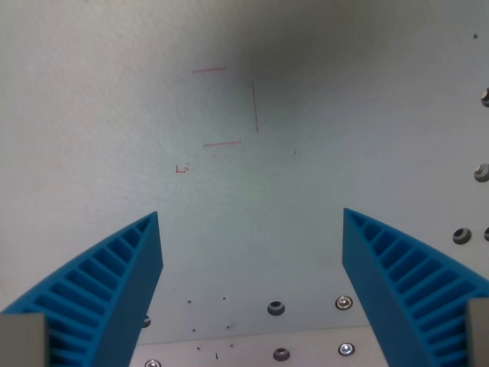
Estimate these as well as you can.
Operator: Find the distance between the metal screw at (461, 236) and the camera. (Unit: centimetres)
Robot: Roughly 45.7 centimetres.
